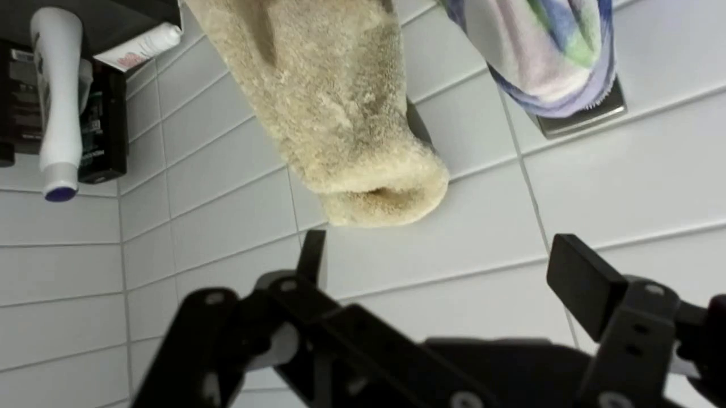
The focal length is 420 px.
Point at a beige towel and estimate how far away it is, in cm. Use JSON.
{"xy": [334, 97], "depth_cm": 27.8}
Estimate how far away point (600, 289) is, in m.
0.128
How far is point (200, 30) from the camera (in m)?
0.528
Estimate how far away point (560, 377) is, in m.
0.085
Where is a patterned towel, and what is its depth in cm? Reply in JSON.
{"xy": [558, 56], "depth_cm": 19.9}
